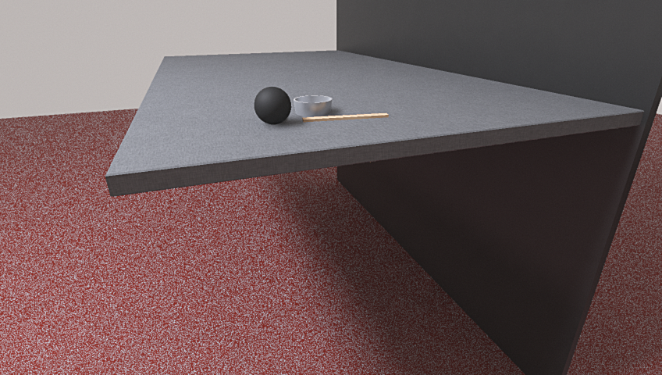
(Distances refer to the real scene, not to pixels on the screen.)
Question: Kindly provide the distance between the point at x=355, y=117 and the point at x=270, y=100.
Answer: About 16.0 cm.

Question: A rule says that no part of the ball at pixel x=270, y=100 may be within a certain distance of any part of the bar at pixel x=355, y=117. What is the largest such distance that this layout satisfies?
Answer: About 2.7 cm.

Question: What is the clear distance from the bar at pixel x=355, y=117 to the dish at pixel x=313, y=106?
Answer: About 2.1 cm.

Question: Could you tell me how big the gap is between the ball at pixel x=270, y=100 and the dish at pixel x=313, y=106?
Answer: About 3.9 cm.

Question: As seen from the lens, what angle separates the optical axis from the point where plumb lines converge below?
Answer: About 66°.

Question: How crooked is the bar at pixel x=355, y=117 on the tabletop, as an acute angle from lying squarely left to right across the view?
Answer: About 11°.

